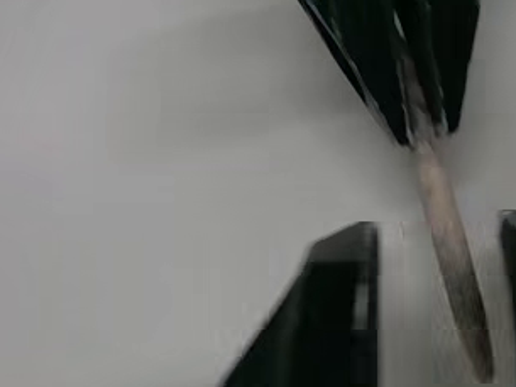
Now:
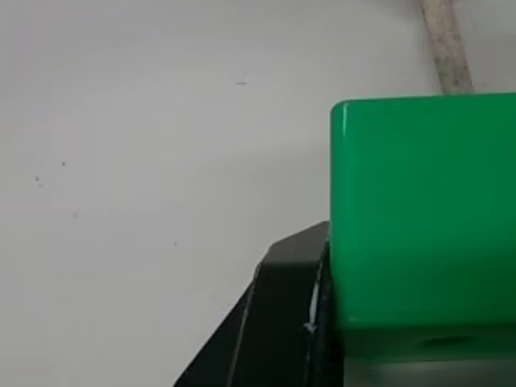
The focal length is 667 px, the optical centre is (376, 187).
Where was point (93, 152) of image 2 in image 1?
[129, 302]
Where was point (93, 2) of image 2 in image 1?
[110, 149]
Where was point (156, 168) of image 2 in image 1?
[191, 313]
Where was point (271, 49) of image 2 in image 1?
[287, 190]
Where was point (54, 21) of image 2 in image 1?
[74, 170]
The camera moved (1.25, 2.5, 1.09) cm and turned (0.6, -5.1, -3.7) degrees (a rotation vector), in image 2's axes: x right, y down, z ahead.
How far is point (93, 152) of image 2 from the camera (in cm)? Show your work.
In image 1: (129, 302)
Lens distortion: small
Without the rotation = (129, 302) rotated by (-0.6, 5.1, 3.7) degrees = (187, 292)
Parallax in y = 292 - 152 = 140 px
Pixels from centre = 292 - 187 = 105 px
Depth = (focal length * move down - pixels from centre * move ahead) / parallax = (667 * 2.5 - 105 * 1.09) / 140 = (1667.5 - 114.45) / 140 = 1553.05 / 140 = 11.1 cm
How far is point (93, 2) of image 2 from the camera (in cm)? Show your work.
In image 1: (110, 149)
Lens distortion: small
Without the rotation = (110, 149) rotated by (-0.6, 5.1, 3.7) degrees = (179, 142)
Parallax in y = 142 - 2 = 140 px
Pixels from centre = 142 - 187 = -45 px
Depth = (focal length * move down - pixels from centre * move ahead) / parallax = (667 * 2.5 - (-45) * 1.09) / 140 = (1667.5 - (-49.05)) / 140 = 1716.55 / 140 = 12.3 cm
